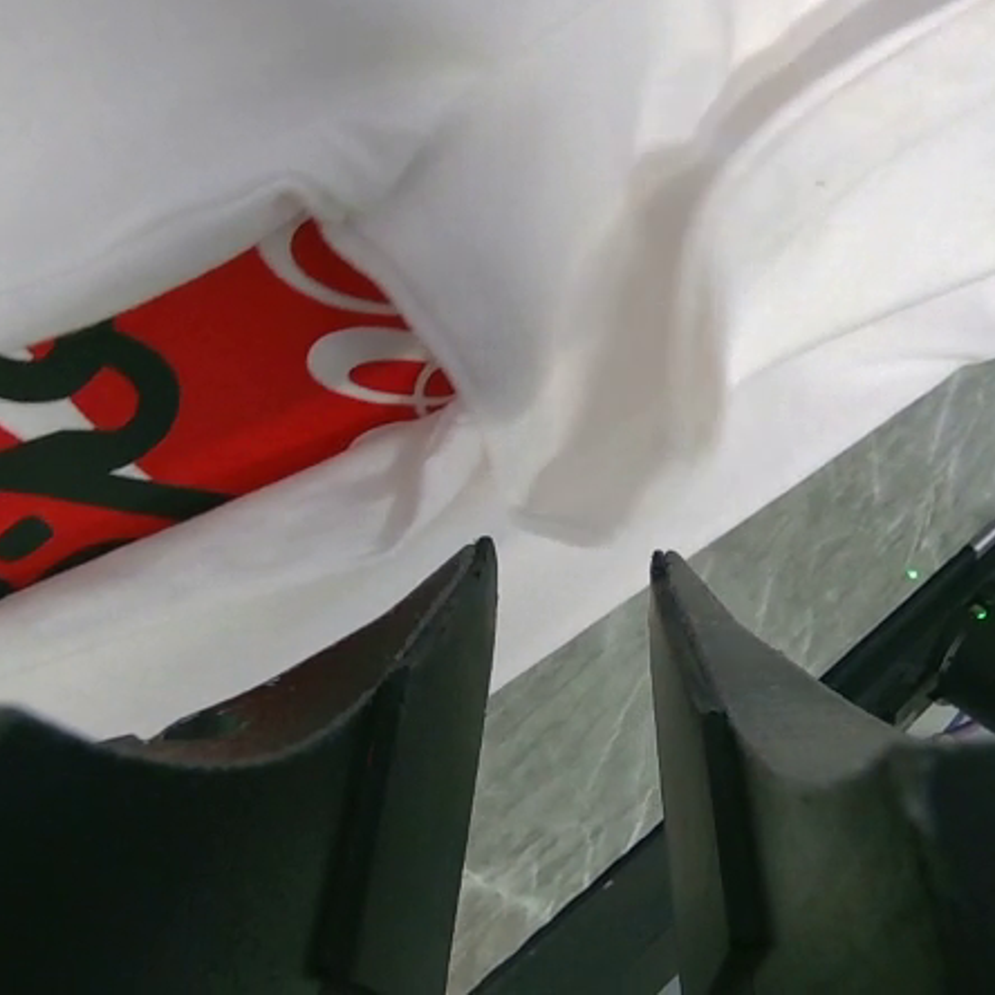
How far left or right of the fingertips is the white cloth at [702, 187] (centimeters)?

2.7cm to the right

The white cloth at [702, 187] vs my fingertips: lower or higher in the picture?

Higher

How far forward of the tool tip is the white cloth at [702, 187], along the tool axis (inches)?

About 4.0in

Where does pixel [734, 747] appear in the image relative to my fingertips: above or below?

Below

